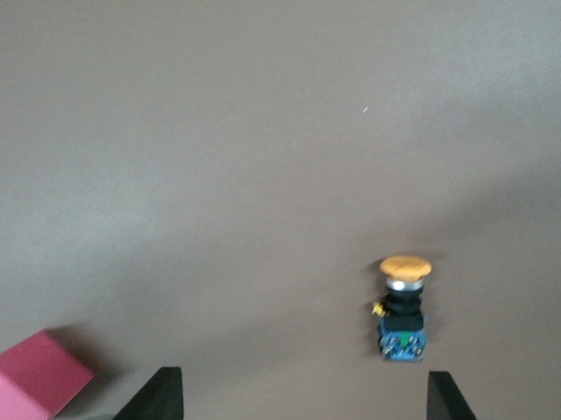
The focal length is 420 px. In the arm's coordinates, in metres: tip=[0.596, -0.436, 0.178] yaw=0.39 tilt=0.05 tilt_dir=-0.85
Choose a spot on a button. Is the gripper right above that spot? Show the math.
Button: at (403, 310)
Where the gripper would land: (315, 281)
Offset right in the image ~ 0.067 m
Offset up in the image ~ -0.018 m
Image right, in the arm's axes = (cos(yaw), sin(yaw)) = (cos(0.39), sin(0.39)) = (0.925, 0.380)
Image up, in the arm's axes = (-sin(yaw), cos(yaw)) = (-0.380, 0.925)
Move = offset right * image right + offset up * image up = 0.067 * (0.925, 0.380) + (-0.018) * (-0.380, 0.925) = (0.069, 0.009) m
Target = tip + move = (0.596, -0.436) + (0.069, 0.009) = (0.665, -0.427) m
Distance to move = sqrt(0.069**2 + 0.009**2) = 0.070 m
Lined up (within 0.02 m)? 0.070 >= 0.02, so no
